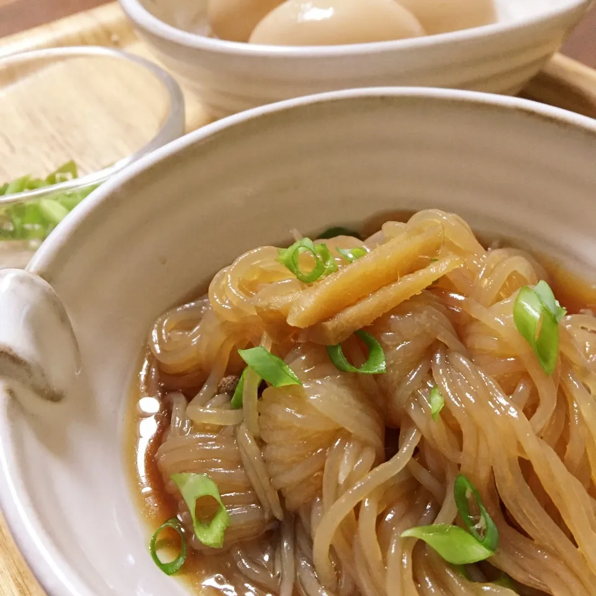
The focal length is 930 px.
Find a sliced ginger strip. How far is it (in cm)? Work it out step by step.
Location: (379, 302)
Opposite edges: (312, 341), (459, 257)
Size in pixels = sqrt((459 - 312)^2 + (341 - 257)^2) = 169 px
Real size ≈ 3.5 cm
Depth = focal length * real size / size in pixels = 930 * 3.5 / 169 = 19.3 cm
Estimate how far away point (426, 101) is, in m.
0.228
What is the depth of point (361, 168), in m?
0.242
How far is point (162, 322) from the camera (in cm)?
22.8
